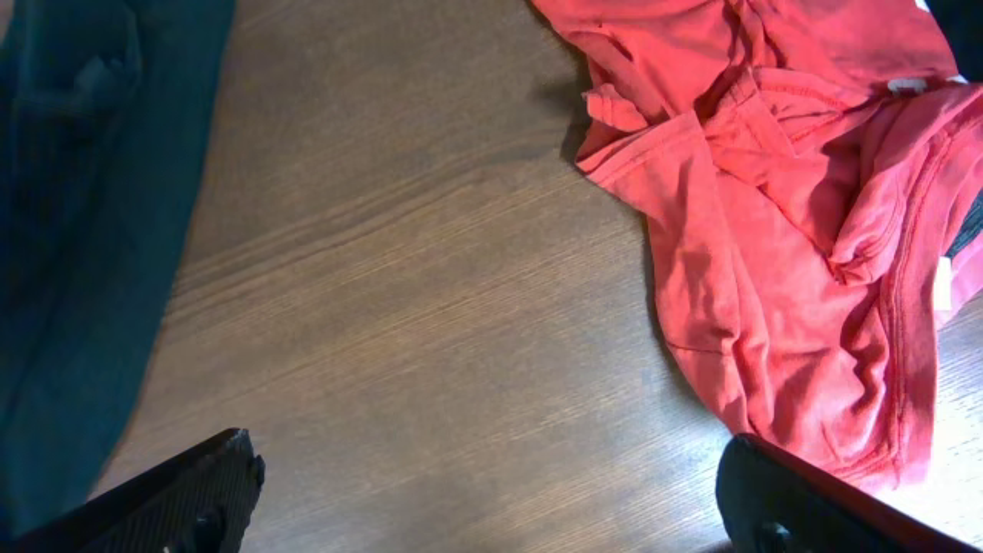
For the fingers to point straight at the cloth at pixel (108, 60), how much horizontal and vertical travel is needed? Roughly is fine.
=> 28 centimetres left / 6 centimetres up
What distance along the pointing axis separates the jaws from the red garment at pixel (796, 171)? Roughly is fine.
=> 24 centimetres
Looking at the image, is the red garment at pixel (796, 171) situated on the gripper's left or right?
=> right
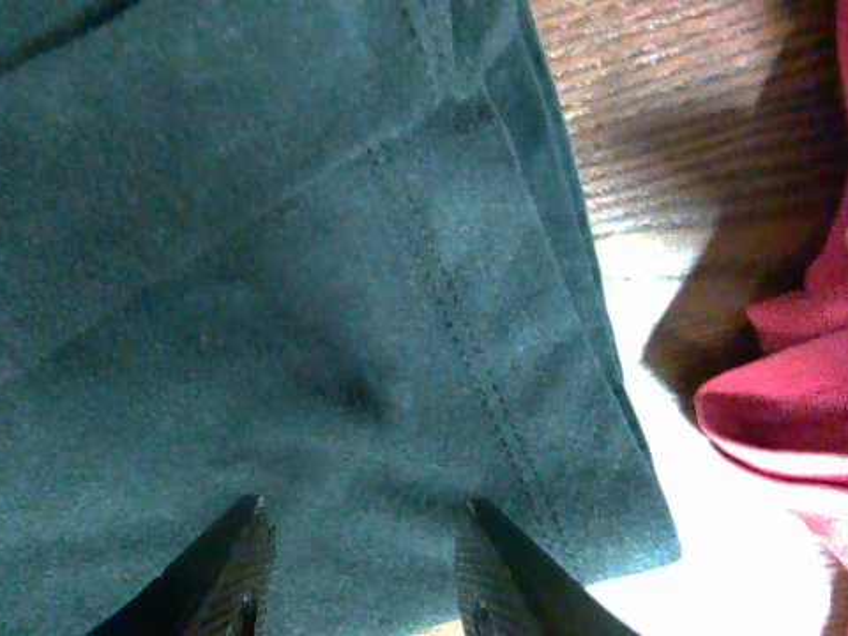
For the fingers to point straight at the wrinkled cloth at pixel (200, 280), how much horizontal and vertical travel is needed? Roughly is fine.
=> 3 centimetres left / 3 centimetres up
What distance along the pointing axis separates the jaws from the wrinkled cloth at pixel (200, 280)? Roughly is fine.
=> 4 centimetres
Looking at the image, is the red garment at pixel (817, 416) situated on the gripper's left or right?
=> right
